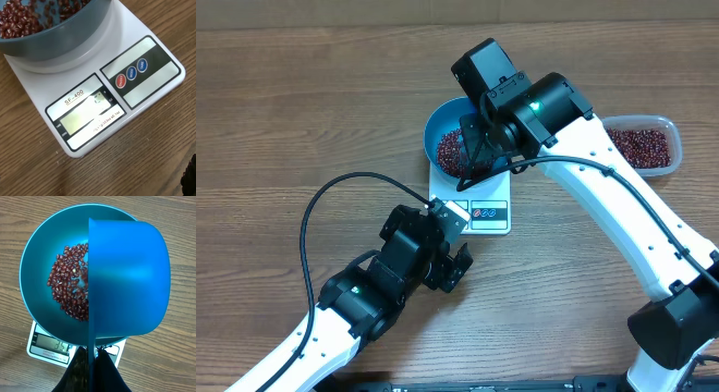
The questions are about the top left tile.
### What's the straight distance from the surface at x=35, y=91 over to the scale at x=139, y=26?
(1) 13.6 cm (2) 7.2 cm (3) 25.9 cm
1

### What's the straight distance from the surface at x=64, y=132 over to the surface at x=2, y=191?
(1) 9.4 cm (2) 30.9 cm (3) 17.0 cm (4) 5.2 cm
1

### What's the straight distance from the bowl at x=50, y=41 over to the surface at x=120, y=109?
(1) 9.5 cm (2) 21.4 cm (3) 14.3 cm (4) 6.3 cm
1

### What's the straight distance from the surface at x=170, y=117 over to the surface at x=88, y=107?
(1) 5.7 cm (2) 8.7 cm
2

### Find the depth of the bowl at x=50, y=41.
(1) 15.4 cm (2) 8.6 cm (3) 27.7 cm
1

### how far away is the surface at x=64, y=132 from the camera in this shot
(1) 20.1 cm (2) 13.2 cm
1

